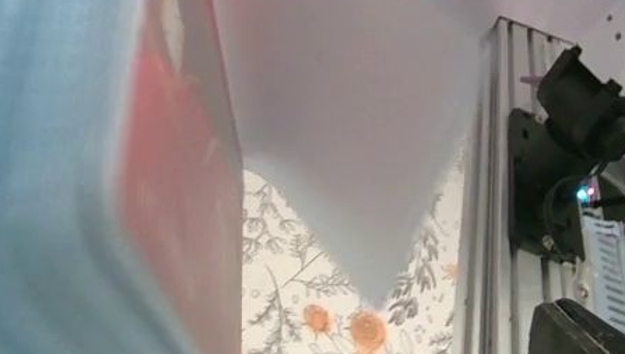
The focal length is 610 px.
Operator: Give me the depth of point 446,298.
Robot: Depth: 19.6 in.
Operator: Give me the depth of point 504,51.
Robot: Depth: 30.8 in.
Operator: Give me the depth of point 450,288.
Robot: Depth: 20.0 in.
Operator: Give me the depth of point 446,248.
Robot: Depth: 21.0 in.
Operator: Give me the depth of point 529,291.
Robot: Depth: 20.7 in.
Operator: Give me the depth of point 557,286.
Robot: Depth: 21.2 in.
